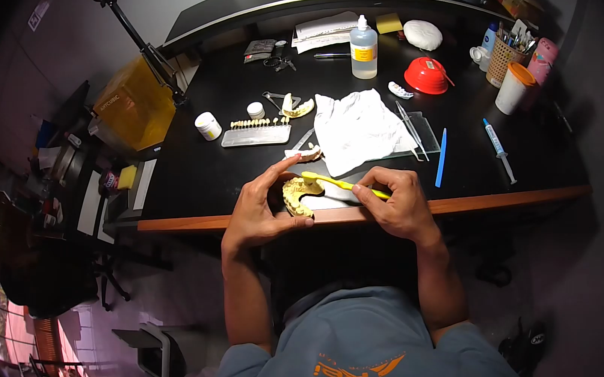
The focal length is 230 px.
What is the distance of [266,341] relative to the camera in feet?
1.193

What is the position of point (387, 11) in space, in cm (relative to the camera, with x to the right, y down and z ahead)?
(27.7, -60.8, 56.6)

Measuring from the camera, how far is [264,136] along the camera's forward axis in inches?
17.56

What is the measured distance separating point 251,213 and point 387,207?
187mm

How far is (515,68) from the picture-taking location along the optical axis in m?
0.280

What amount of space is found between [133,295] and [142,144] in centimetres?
113.3

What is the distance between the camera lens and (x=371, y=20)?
57.9 centimetres

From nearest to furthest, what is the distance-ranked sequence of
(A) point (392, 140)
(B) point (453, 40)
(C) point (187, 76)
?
(A) point (392, 140)
(B) point (453, 40)
(C) point (187, 76)

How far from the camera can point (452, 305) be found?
29.7cm

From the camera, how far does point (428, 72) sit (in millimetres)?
419

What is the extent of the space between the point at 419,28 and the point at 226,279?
2.596 feet

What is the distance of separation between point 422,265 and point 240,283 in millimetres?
289

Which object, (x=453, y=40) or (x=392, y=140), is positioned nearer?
(x=392, y=140)

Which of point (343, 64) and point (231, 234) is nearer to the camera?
point (231, 234)

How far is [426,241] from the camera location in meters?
0.274

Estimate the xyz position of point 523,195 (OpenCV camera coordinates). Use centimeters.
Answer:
(42.6, 0.4, 29.1)

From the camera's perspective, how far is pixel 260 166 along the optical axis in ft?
1.404

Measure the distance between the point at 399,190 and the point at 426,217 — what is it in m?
0.056

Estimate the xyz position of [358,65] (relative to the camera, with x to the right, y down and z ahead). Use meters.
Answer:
(0.127, -0.286, 0.468)

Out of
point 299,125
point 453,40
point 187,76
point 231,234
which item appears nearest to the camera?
point 231,234

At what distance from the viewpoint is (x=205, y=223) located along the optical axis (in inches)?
15.43

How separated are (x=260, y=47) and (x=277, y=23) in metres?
0.174

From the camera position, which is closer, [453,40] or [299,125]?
[299,125]
